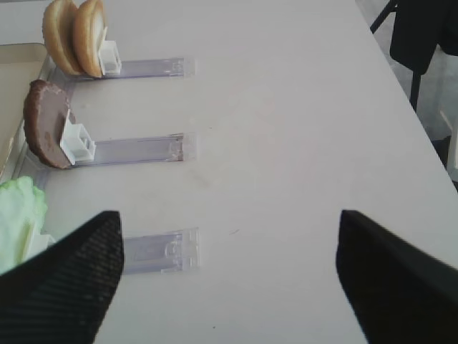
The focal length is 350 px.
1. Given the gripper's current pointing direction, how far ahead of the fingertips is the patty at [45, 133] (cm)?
It's 19 centimeters.
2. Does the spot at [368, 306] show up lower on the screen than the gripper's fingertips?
Yes.
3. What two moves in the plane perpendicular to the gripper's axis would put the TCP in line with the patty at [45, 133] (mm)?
Move 157 millimeters left and 21 millimeters down.
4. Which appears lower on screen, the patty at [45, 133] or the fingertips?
In the picture, the fingertips appear lower than the patty at [45, 133].
